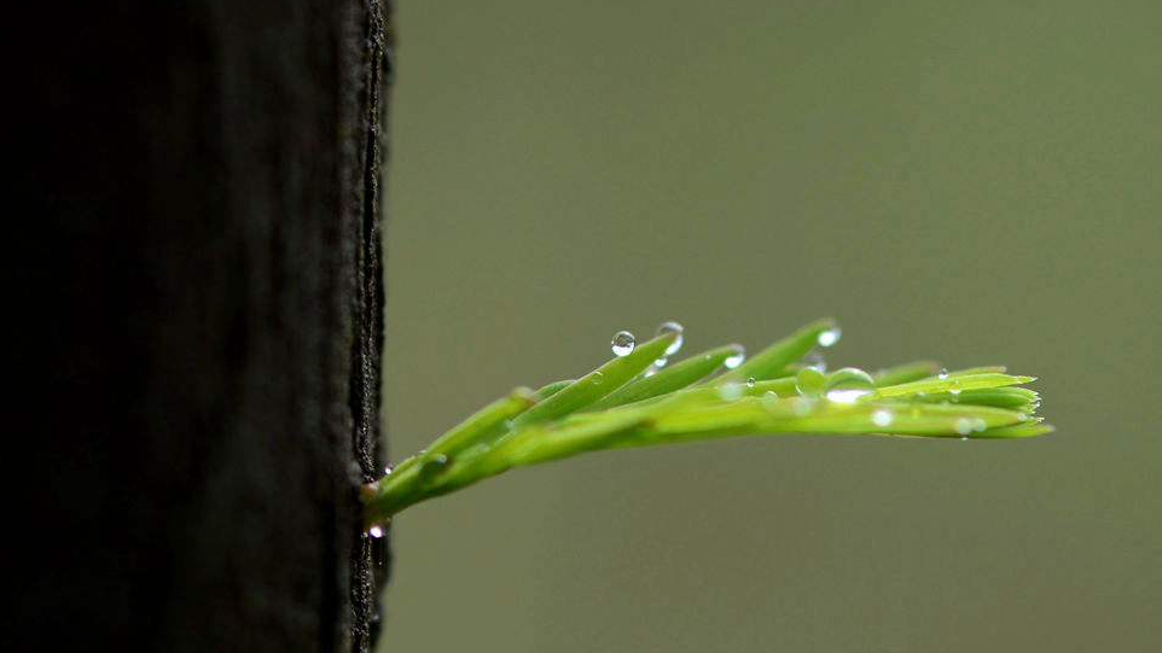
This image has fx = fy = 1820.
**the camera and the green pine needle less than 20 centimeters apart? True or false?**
true

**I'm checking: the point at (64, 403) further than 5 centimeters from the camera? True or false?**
true

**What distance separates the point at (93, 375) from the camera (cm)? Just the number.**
8.6

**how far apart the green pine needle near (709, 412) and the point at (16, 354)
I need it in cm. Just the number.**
3.9

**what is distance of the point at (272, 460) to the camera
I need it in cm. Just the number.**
9.3

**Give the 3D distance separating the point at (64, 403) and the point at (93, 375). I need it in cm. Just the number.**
0.2

